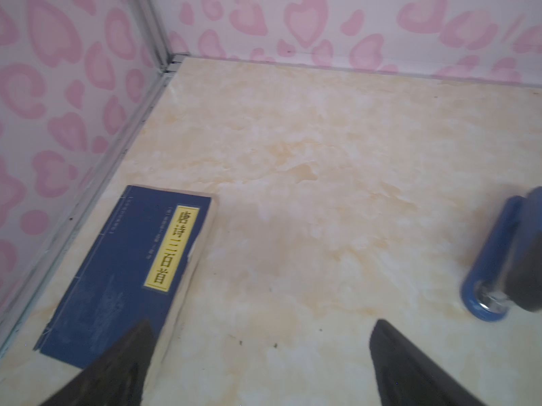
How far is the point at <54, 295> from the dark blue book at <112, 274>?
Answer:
Roughly 2.9 inches.
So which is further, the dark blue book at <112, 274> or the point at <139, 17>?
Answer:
The point at <139, 17>.
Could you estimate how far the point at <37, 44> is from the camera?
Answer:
Roughly 10.8 inches.
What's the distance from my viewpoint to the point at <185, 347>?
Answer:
Roughly 8.7 inches.
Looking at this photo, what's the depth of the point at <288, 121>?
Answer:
Roughly 14.1 inches.
